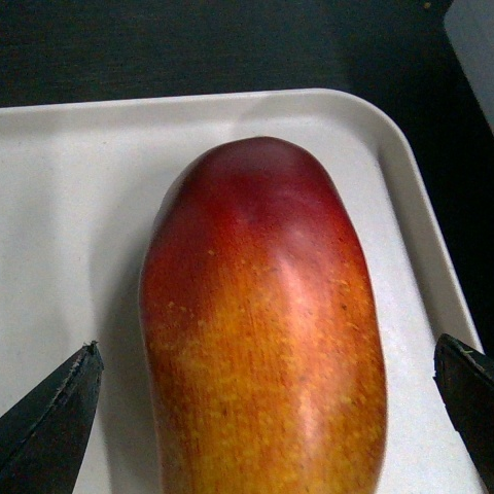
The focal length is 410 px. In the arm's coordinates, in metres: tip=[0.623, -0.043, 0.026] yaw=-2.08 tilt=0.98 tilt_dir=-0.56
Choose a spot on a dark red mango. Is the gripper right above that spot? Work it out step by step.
Dark red mango: pixel (260, 310)
Spot straight below the gripper: (265, 349)
Offset right in the picture ≈ -0.003 m
Offset up in the picture ≈ 0.003 m
Picture right, in the arm's axes = (cos(yaw), sin(yaw)) = (cos(-2.08), sin(-2.08)) = (-0.487, -0.873)
Picture up, in the arm's axes = (-sin(yaw), cos(yaw)) = (0.873, -0.487)
Move = offset right * picture right + offset up * picture up = -0.003 * (-0.487, -0.873) + 0.003 * (0.873, -0.487) = (0.004, 0.001) m
Target = tip + move = (0.623, -0.043) + (0.004, 0.001) = (0.627, -0.042) m
Length of the move = sqrt(0.004^2 + 0.001^2) = 0.004 m
Lined up (within 0.02 m)? 0.004 < 0.02, so yes
